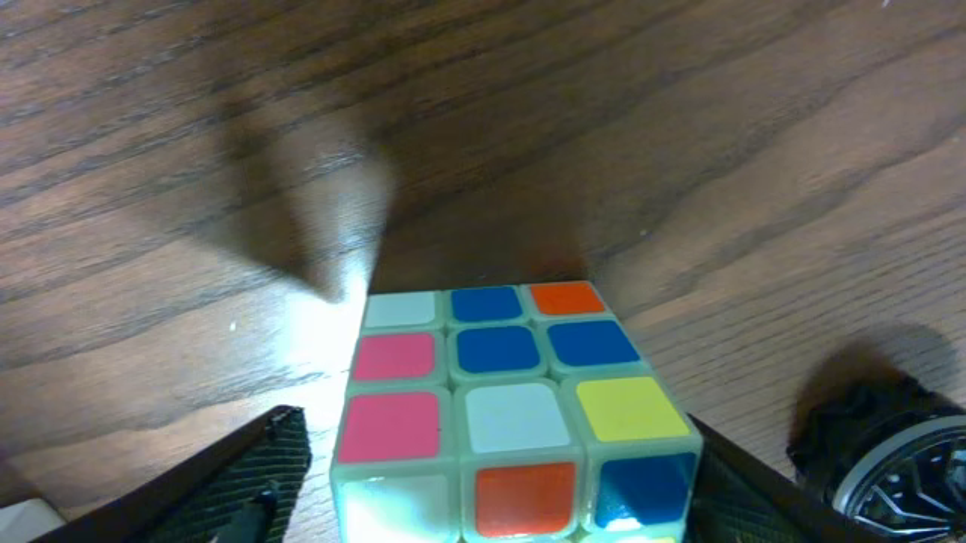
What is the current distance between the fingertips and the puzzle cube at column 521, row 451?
roughly 25 mm
